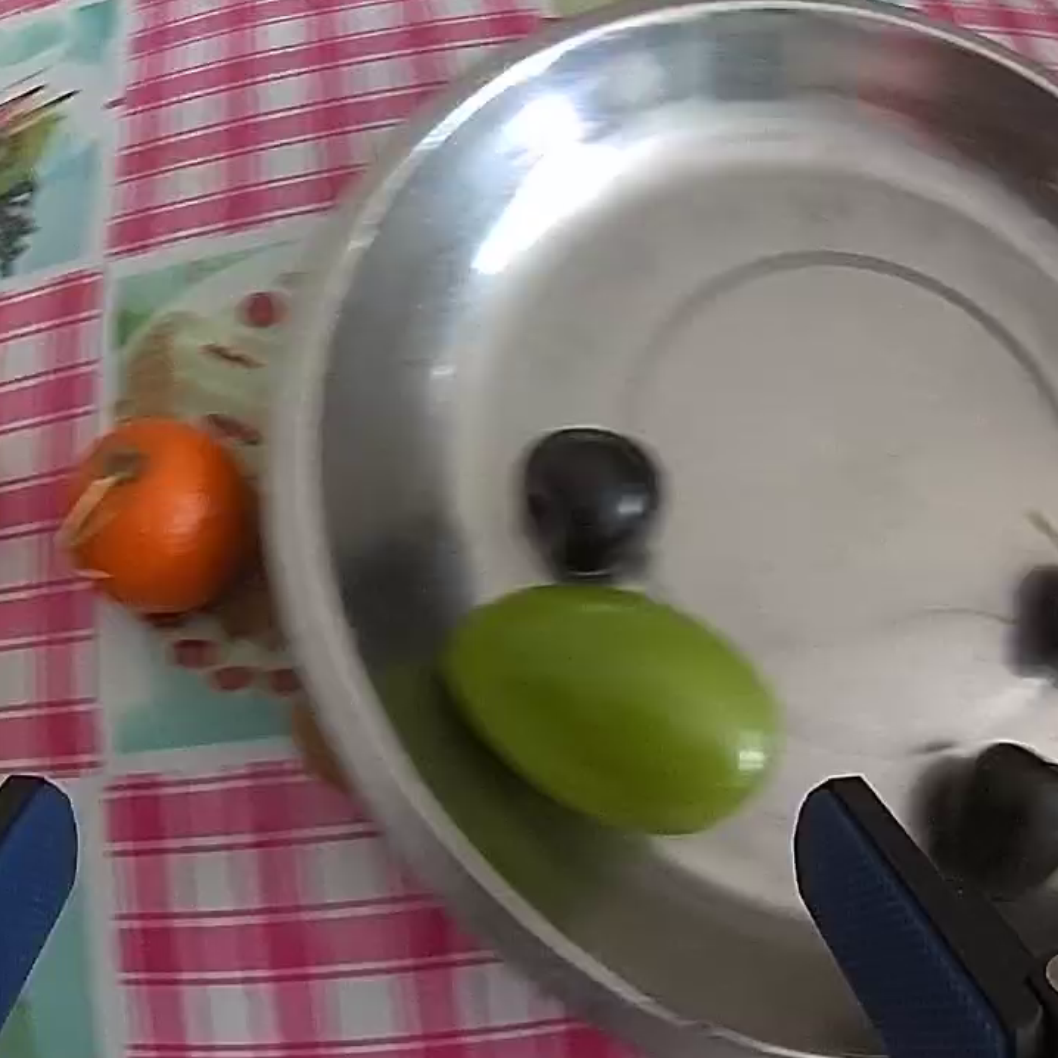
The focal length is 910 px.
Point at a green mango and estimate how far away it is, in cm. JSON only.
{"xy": [618, 706], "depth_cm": 13.3}
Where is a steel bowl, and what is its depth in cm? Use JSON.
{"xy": [912, 327], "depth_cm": 18.1}
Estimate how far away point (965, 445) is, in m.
0.171
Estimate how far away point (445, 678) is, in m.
0.152
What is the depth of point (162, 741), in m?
0.169
